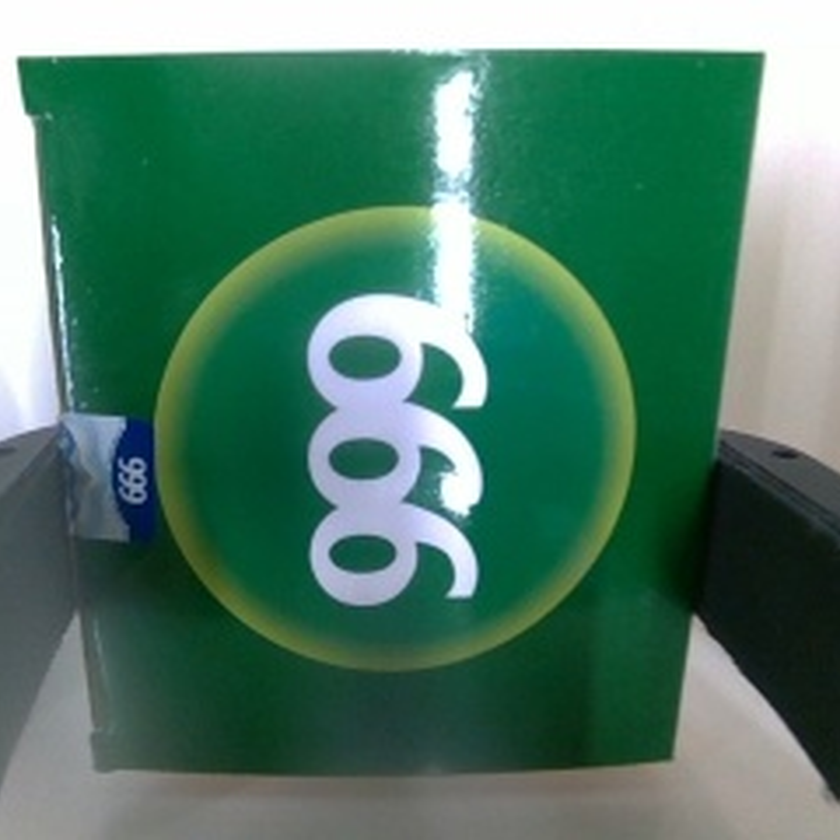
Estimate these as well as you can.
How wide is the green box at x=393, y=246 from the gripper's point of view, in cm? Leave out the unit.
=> 6.8
